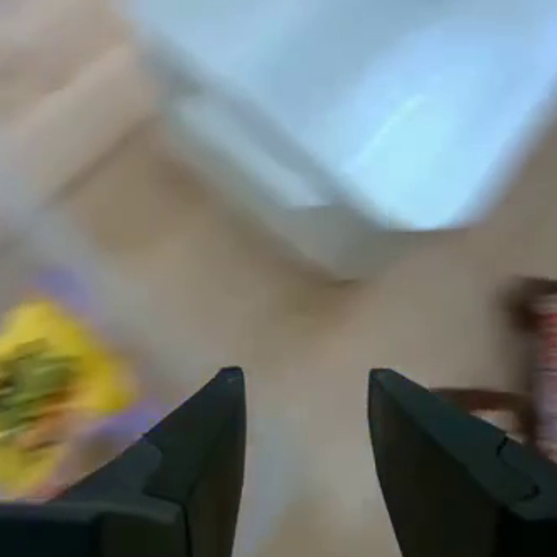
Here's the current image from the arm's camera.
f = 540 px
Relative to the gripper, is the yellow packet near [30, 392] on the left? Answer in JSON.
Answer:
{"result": true}
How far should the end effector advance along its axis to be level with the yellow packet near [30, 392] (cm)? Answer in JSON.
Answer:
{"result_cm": 6.4}
